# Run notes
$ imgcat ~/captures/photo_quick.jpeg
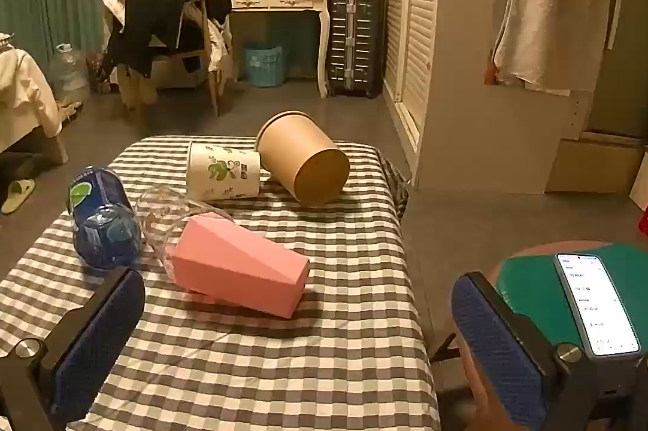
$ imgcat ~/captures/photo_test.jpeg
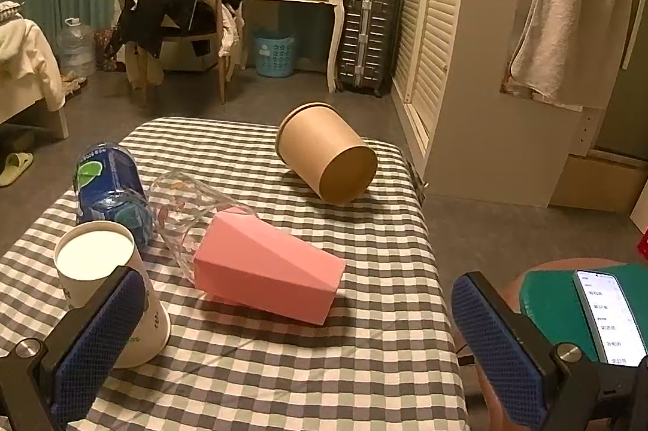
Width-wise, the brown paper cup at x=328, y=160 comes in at 7.6 centimetres.
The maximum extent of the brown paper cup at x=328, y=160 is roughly 12.0 centimetres.
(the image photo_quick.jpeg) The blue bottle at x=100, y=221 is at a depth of 29.1 centimetres.
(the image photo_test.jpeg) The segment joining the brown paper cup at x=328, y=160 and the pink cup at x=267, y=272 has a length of 15.5 centimetres.
